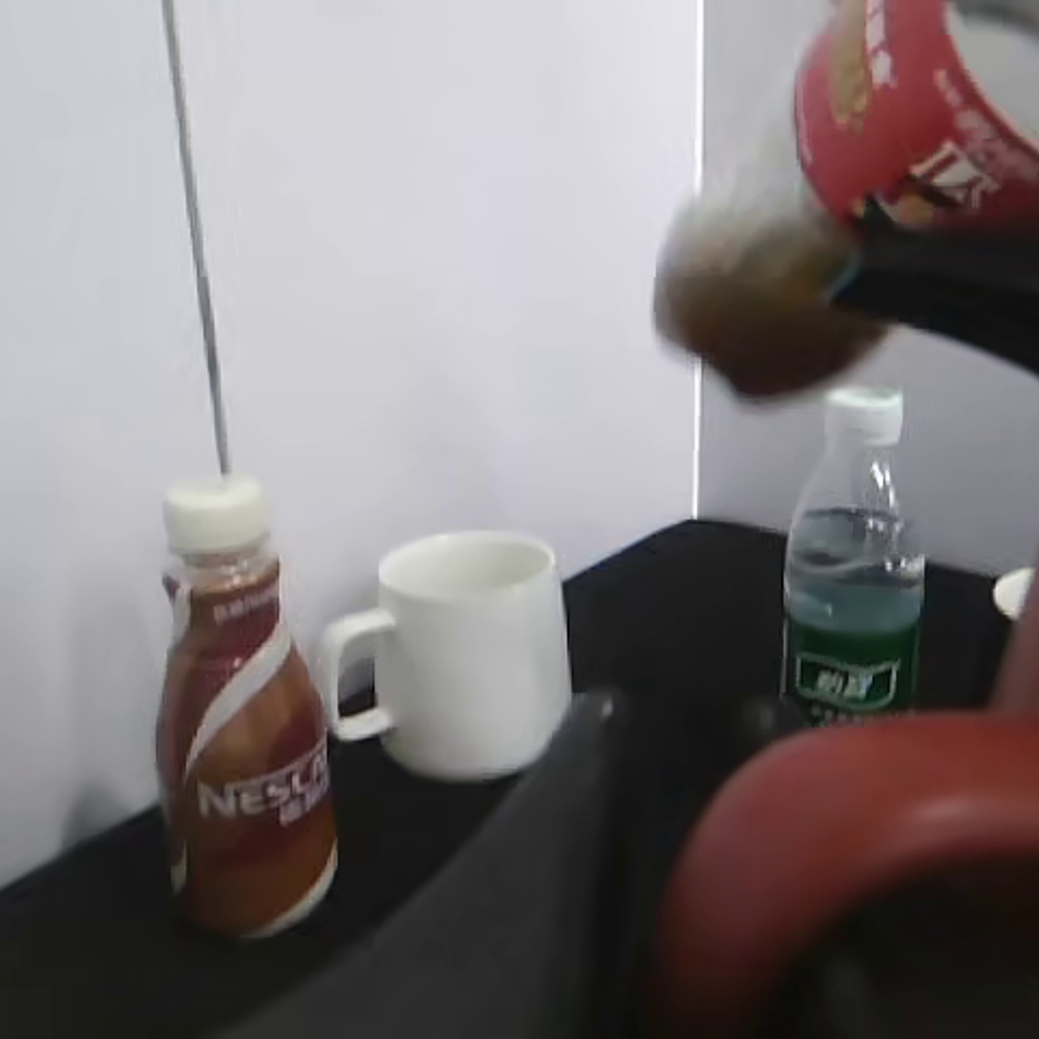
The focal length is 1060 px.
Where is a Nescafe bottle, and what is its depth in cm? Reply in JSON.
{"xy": [241, 717], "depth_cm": 36.4}
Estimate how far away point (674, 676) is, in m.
0.577
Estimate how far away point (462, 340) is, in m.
0.587
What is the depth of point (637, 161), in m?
0.697
